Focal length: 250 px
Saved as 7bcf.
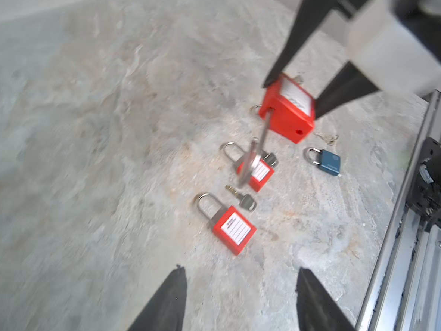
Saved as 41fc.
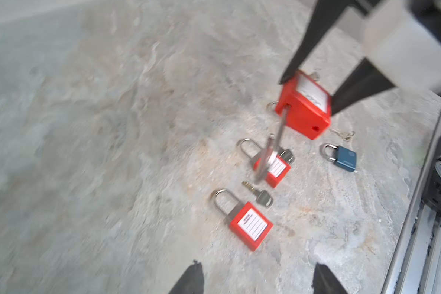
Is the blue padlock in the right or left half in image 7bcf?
right
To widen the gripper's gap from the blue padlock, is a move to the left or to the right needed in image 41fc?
left
